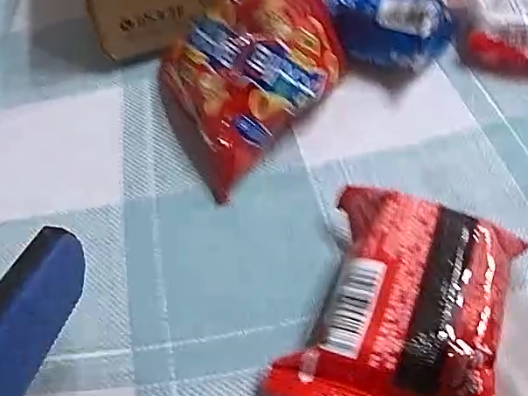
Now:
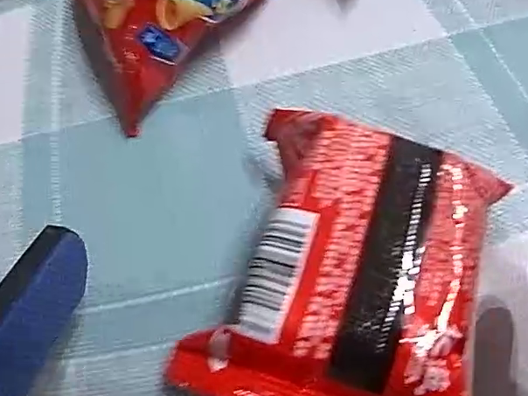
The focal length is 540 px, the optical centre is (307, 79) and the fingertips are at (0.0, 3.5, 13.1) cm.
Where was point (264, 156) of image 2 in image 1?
[334, 222]
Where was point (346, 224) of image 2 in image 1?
[407, 271]
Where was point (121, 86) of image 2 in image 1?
[216, 163]
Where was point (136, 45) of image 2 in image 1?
[231, 130]
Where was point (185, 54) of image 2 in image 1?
[270, 139]
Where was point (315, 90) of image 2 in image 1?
[374, 169]
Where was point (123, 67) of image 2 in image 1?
[219, 148]
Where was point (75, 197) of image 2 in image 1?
[173, 251]
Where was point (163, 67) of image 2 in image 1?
[253, 150]
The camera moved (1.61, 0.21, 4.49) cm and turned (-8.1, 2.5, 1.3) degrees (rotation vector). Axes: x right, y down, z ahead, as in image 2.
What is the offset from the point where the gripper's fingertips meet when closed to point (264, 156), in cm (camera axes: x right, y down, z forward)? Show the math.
Match in image 1: (334, 222)
Lens distortion: small
With the camera's turn undone = (334, 222) rotated by (8.1, -2.5, -1.3) degrees = (312, 142)
Parallax in x = 312 - 264 = 48 px
Pixels from centre = 312 - 307 = 5 px
Depth = (focal length * move right - pixels from centre * move ahead) / parallax = (540 * 1.61 - 5 * 4.49) / 48 = (869.4 - 22.45) / 48 = 846.95 / 48 = 17.6 cm
Right of the camera = (x - centre x) * depth / focal length = (264 - 307) * 17.6 / 540 = -1.4 cm
Down from the camera = (y - centre y) * depth / focal length = (156 - 79) * 17.6 / 540 = 2.5 cm
Offset = (right, down, depth) - fingertips = (-1.4, 2.5, 17.6) - (0.0, 3.5, 13.1) = (-1.4, -1.0, 4.5) cm
Would the fingertips close on that exact spot? no
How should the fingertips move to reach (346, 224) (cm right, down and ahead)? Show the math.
Match in image 1: (407, 271)
Lens distortion: too large to triangulate
Estimated depth: about 11.6 cm
Right of the camera = (x - centre x) * depth / focal length = (346 - 307) * 11.6 / 540 = 0.8 cm
Down from the camera = (y - centre y) * depth / focal length = (224 - 79) * 11.6 / 540 = 3.1 cm
Offset = (right, down, depth) - fingertips = (0.8, 3.1, 11.6) - (0.0, 3.5, 13.1) = (0.8, -0.4, -1.5) cm
Would the fingertips close on that exact spot? yes
